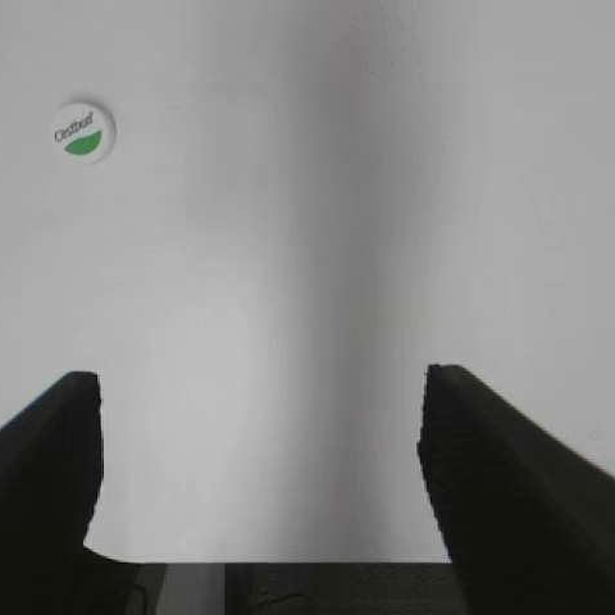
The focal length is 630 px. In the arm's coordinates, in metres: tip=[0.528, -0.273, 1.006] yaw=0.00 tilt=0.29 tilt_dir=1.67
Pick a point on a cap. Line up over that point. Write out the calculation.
Cap: at (85, 132)
Where the gripper would land: (268, 274)
Offset right in the image ≈ -0.094 m
Offset up in the image ≈ 0.074 m
Image right, in the arm's axes = (cos(yaw), sin(yaw)) = (cos(0.00), sin(0.00)) = (1.000, 0.000)
Image up, in the arm's axes = (-sin(yaw), cos(yaw)) = (0.000, 1.000)
Move = offset right × image right + offset up × image up = -0.094 × (1.000, 0.000) + 0.074 × (0.000, 1.000) = (-0.094, 0.074) m
Goal = tip + move = (0.528, -0.273) + (-0.094, 0.074) = (0.434, -0.199) m
Length of the move = √((-0.094)² + 0.074²) = 0.120 m
Lined up before the move (within 0.02 m)? 0.120 ≥ 0.02, so no
